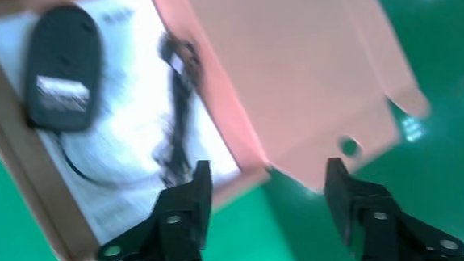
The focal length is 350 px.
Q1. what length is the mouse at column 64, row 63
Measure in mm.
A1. roughly 118 mm

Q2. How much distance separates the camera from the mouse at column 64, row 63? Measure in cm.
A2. roughly 30.3 cm

